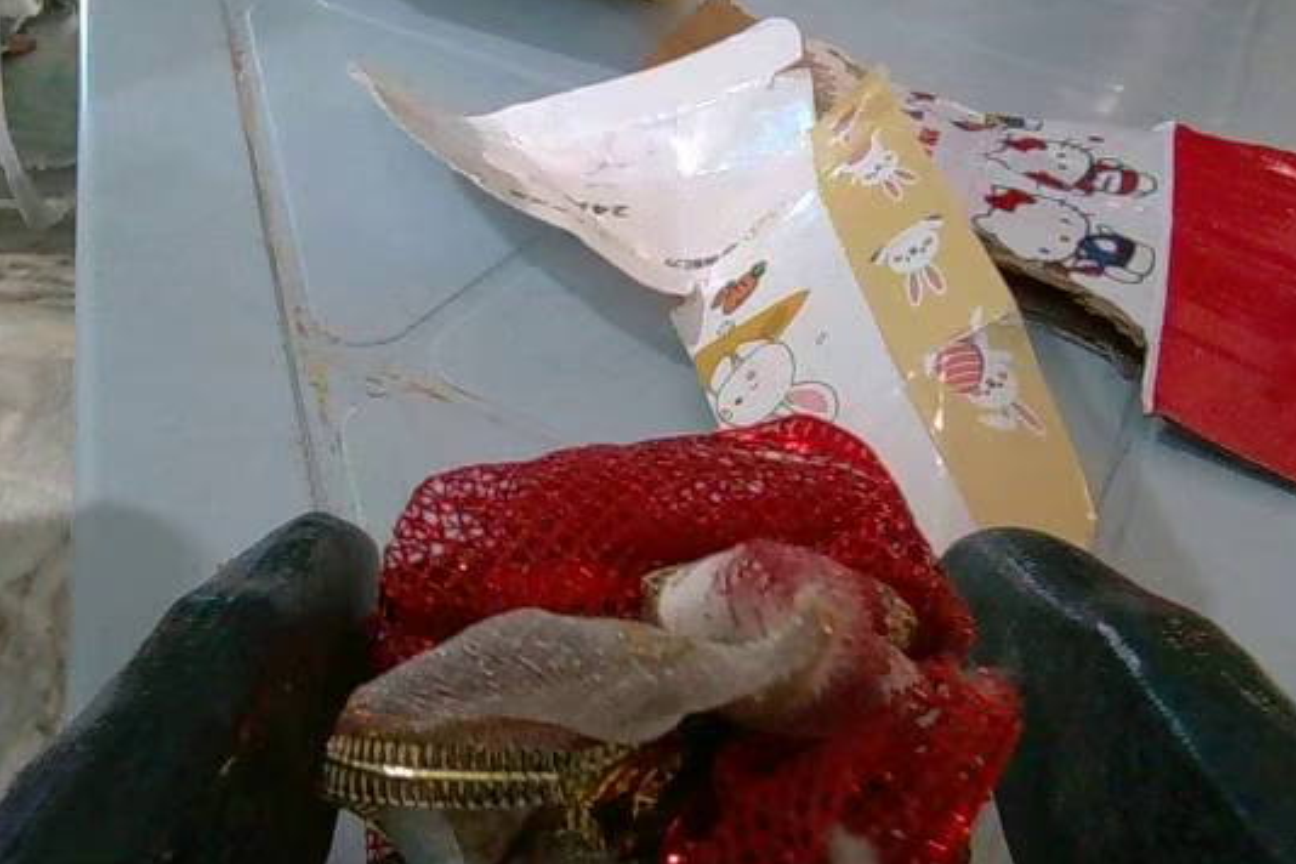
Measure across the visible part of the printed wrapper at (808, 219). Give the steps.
Physical span ≈ 5.0 cm
Opposite edges: (686, 351), (905, 116)
Apparent span = sqrt((905 - 686)^2 + (351 - 116)^2) = 321 px
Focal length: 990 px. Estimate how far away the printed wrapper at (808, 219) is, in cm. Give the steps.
Distance from the camera = focal length * physical span / apparent span = 990 * 5.0 / 321 = 15.4 cm
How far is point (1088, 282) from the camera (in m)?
0.178
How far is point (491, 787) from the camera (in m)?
0.073
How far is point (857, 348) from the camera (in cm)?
13.9
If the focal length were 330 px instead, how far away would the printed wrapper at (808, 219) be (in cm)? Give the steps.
Distance from the camera = focal length * physical span / apparent span = 330 * 5.0 / 321 = 5.1 cm
